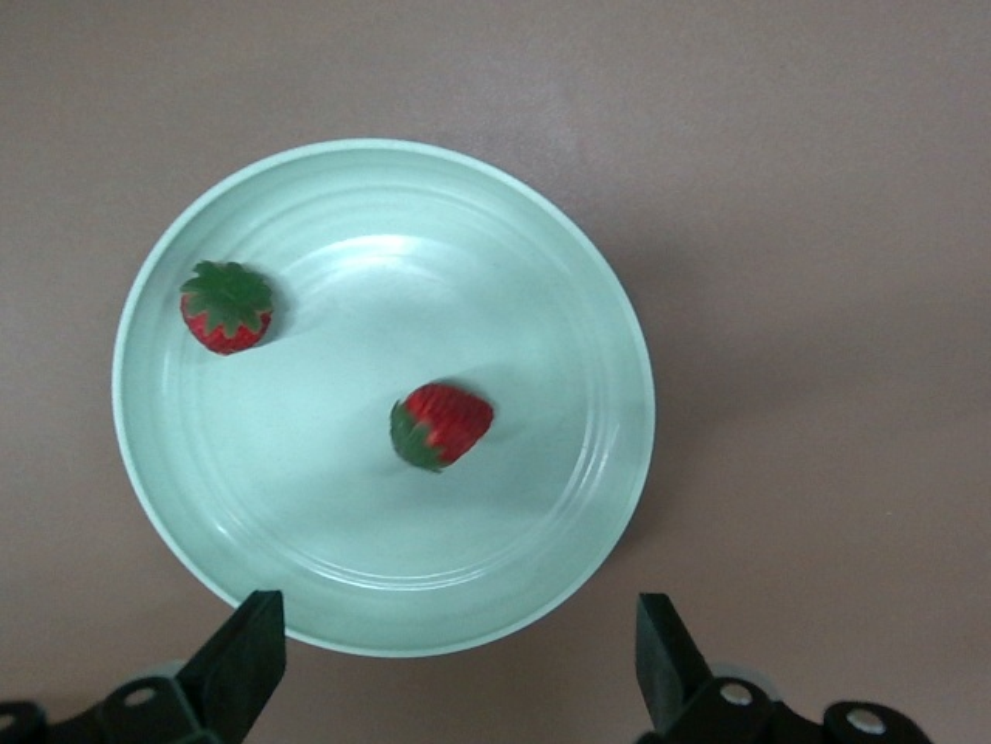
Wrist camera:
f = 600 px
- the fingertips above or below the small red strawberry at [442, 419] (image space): Below
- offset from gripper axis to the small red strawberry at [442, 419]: Left 11 mm, up 43 mm
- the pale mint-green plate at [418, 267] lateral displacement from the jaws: Left 21 mm
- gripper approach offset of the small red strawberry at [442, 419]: 55 mm
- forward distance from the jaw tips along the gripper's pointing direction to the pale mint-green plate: 71 mm
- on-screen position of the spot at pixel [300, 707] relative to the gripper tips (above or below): Below
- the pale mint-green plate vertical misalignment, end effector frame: Up 98 mm
